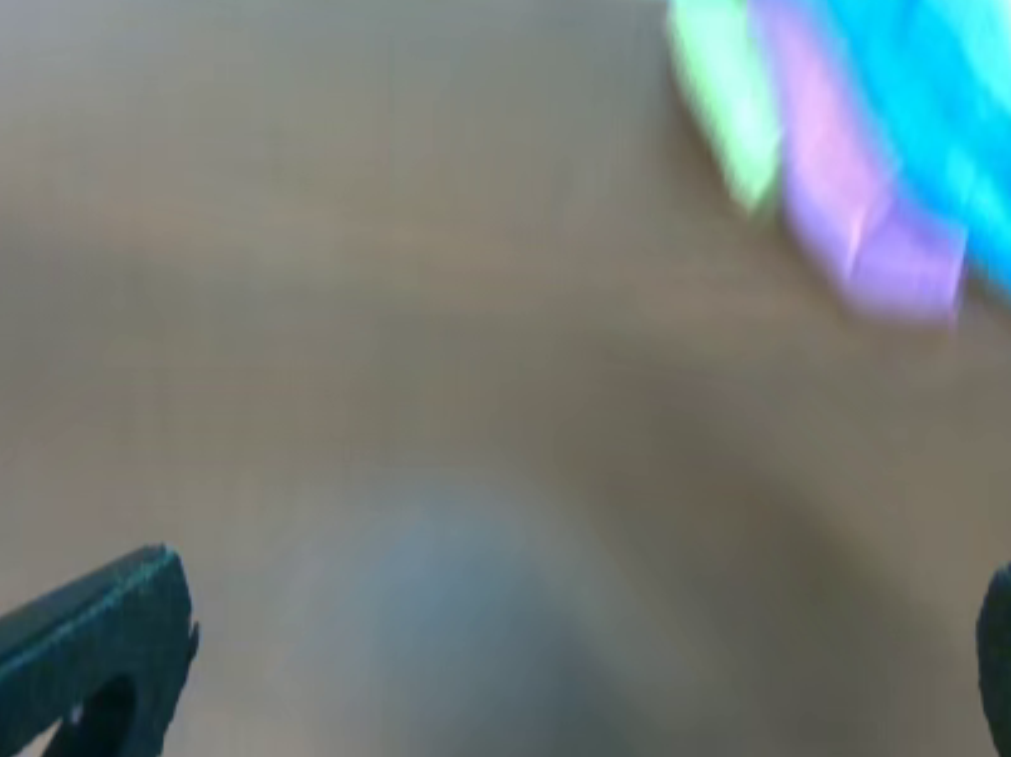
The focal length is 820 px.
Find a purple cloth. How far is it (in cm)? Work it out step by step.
Location: (891, 252)
Opposite edges: (782, 201), (878, 136)
Span in pixels = √((878 - 782)² + (201 - 136)²) = 116 px
Real span ≈ 5.3 cm
Depth = focal length × real span / span in pixels = 820 × 5.3 / 116 = 37.5 cm
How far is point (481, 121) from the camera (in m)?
0.40
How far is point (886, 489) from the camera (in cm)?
29.5
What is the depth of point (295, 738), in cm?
20.5
